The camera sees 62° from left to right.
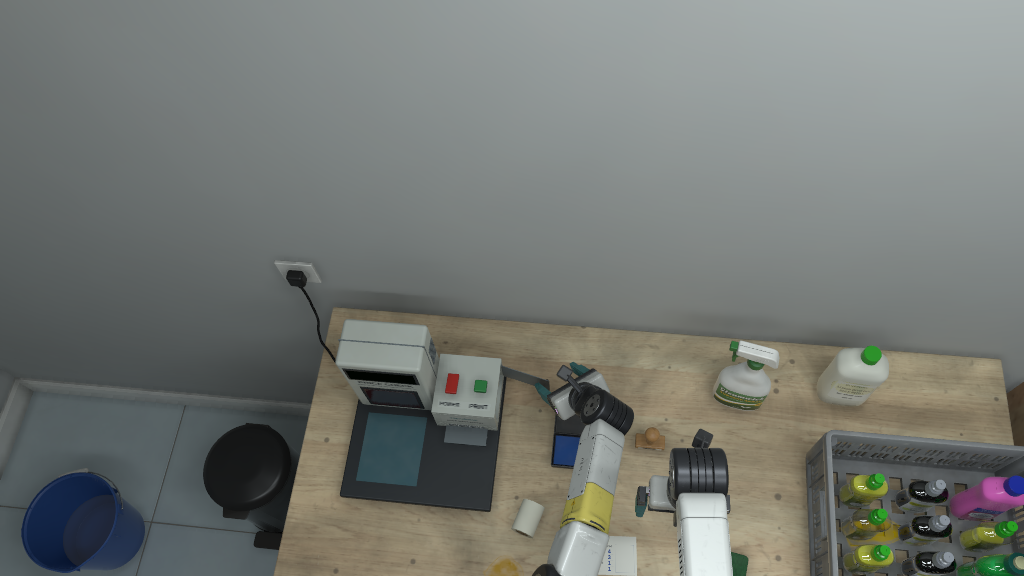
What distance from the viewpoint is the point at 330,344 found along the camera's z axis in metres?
1.959

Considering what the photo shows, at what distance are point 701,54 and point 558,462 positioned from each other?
0.968m

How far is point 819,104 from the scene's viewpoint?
117.8 cm

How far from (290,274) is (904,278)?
1227mm

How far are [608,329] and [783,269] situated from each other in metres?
0.458

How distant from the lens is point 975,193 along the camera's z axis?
52.13 inches

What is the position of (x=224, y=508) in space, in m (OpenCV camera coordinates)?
(-0.795, 0.610, 2.354)

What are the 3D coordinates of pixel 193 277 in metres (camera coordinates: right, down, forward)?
(-0.728, -0.024, 1.946)

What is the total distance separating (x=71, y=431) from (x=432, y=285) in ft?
5.664

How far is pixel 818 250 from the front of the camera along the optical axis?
5.024 ft

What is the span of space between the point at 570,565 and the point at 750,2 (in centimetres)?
86.9

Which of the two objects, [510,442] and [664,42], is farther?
[510,442]

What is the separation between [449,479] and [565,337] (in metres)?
0.412

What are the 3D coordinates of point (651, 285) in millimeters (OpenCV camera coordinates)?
(283, -5, 1728)

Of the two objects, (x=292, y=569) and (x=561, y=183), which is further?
(x=292, y=569)

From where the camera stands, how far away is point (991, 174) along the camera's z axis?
127.7 cm

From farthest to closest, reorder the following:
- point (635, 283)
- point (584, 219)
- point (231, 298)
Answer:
point (231, 298), point (635, 283), point (584, 219)

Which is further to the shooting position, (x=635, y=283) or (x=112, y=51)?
(x=635, y=283)

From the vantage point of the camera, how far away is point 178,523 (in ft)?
8.864

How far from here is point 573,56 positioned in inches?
45.12

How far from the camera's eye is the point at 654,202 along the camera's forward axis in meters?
1.449

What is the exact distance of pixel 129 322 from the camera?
225.8cm

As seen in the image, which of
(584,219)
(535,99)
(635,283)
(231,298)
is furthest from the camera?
(231,298)
